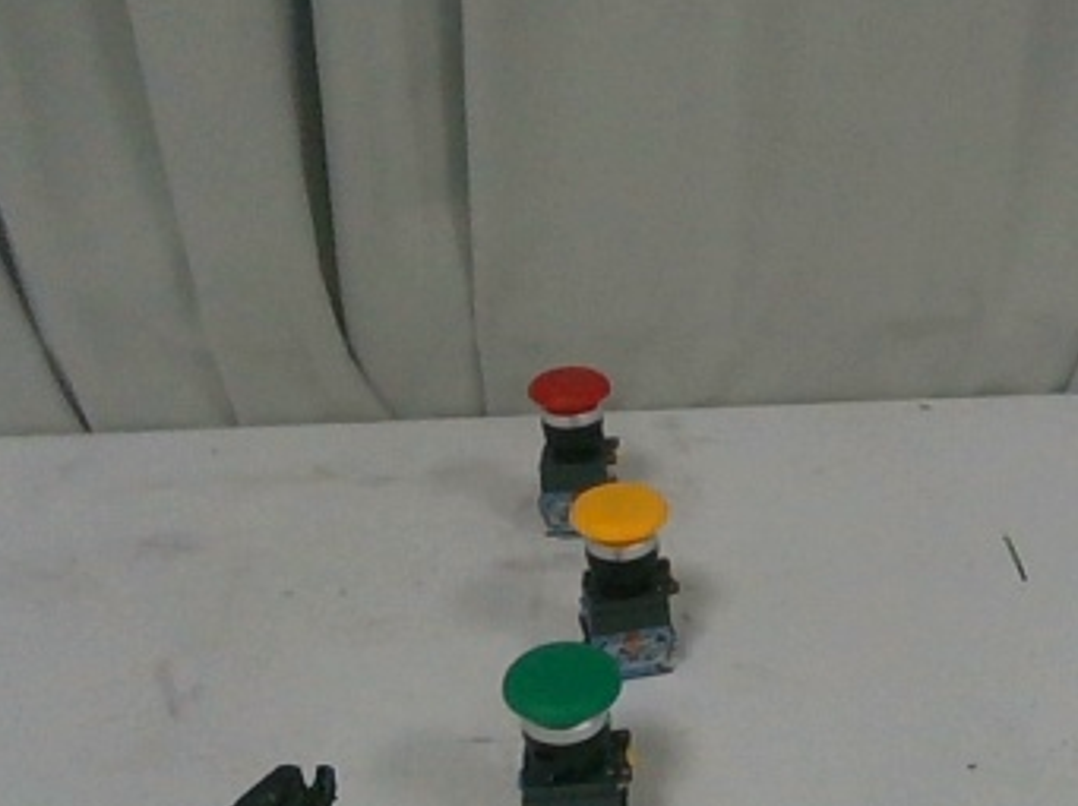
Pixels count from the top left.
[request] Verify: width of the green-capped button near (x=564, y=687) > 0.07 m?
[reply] No.
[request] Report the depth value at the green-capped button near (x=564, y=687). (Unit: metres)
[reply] 0.401 m.
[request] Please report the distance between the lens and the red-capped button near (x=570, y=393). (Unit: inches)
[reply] 23.0 in.
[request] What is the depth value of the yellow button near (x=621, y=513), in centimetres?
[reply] 48.7 cm.
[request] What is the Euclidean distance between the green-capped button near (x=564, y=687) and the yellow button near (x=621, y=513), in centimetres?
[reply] 10.2 cm.
